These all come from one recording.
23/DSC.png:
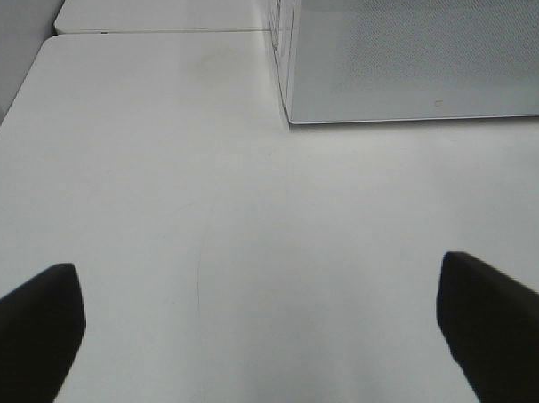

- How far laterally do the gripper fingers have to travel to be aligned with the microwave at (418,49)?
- right: 17.9 cm
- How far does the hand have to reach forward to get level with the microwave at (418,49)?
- 38.5 cm
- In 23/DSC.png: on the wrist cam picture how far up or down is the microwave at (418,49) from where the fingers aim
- up: 2.6 cm
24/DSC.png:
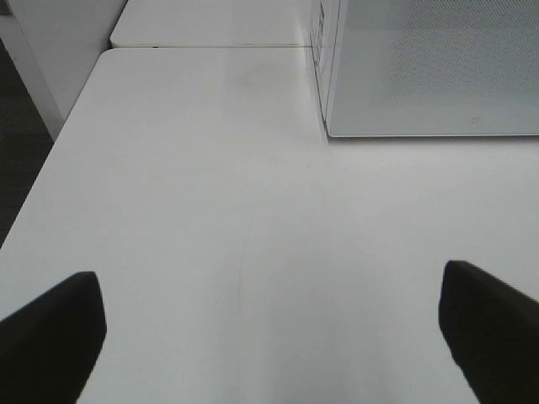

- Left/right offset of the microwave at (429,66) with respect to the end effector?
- right: 18.1 cm
